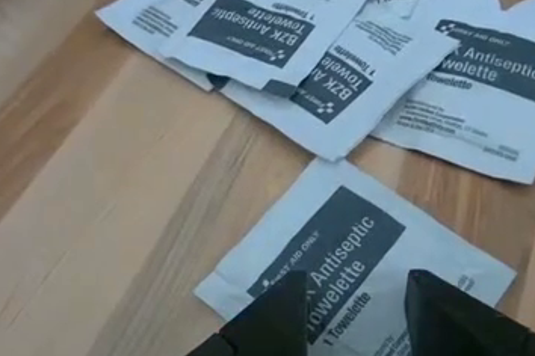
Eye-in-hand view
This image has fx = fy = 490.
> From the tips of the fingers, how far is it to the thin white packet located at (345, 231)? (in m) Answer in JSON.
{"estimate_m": 0.016}
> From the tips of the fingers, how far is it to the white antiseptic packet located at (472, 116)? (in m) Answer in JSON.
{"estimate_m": 0.056}
